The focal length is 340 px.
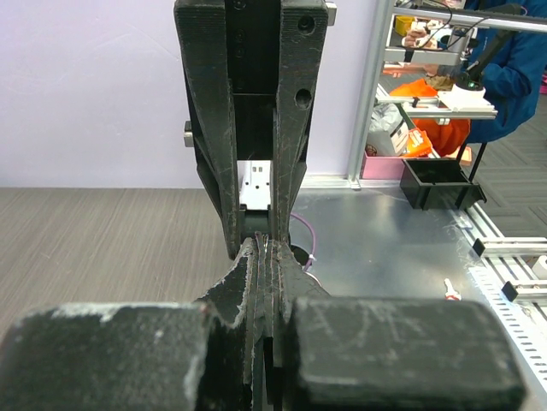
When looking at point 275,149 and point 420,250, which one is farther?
point 420,250

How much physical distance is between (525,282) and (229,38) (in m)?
0.687

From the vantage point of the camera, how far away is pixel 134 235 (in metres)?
0.725

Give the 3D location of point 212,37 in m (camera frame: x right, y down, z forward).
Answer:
(-0.027, -0.075, 0.147)

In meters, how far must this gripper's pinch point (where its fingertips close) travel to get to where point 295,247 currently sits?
0.559

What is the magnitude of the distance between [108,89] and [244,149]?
0.683 m

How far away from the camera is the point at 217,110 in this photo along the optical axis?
158mm

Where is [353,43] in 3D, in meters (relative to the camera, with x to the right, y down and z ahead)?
(0.166, -0.344, 0.701)

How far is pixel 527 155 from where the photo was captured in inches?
103.13

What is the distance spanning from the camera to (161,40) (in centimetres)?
68.5

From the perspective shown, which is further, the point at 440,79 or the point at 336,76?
the point at 440,79

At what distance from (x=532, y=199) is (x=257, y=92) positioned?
2.596 meters

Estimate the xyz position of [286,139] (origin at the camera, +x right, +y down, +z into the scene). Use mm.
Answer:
(6, -33, 163)

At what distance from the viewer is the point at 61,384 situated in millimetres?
30

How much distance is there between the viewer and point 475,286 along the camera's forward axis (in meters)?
0.632

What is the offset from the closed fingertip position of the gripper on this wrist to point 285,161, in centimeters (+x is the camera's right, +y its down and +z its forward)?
(0.9, -4.1, 1.4)

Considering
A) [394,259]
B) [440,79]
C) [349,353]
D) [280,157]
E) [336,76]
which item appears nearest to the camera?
[349,353]

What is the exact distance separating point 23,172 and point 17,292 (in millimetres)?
404

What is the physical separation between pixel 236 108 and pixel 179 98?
25.00 inches

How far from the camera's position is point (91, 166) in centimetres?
85.9

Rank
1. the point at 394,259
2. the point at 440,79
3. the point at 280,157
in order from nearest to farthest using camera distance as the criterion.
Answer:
the point at 280,157 → the point at 394,259 → the point at 440,79

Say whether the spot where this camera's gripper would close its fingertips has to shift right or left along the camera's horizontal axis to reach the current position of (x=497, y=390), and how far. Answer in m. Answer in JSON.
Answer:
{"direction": "right", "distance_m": 0.023}

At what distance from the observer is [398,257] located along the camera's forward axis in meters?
0.687

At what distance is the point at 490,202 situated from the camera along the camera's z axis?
6.973 ft

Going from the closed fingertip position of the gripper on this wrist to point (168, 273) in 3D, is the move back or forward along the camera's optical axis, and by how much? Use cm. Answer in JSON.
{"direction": "forward", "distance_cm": 49.6}

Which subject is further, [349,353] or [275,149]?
[275,149]

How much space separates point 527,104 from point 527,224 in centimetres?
103.8
